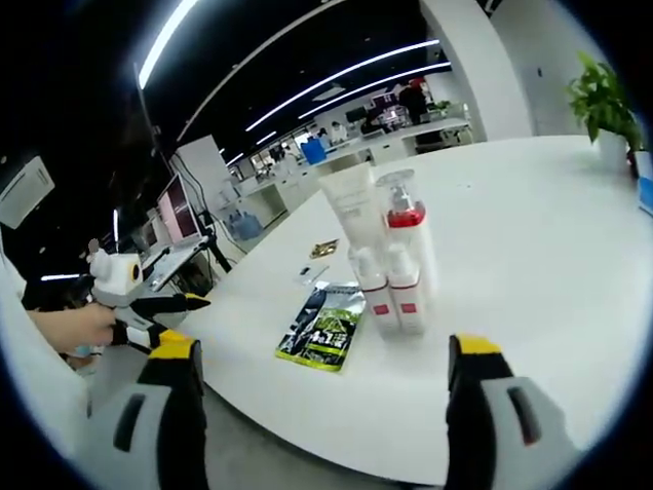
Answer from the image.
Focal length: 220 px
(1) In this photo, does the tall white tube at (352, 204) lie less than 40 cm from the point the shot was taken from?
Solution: Yes
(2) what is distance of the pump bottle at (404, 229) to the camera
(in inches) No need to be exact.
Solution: 8 in
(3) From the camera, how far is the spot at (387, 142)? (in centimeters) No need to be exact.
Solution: 212 cm
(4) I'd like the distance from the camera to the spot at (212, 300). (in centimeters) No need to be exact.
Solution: 53 cm
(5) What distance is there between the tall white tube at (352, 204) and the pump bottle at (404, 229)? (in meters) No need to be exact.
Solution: 0.06 m
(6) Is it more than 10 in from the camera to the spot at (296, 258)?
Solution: Yes
